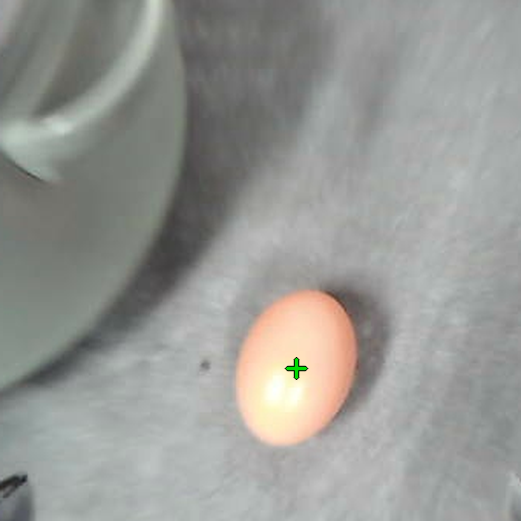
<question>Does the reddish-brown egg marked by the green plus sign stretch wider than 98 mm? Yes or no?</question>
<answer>No</answer>
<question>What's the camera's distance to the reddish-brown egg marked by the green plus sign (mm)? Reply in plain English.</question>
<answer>About 242 mm.</answer>
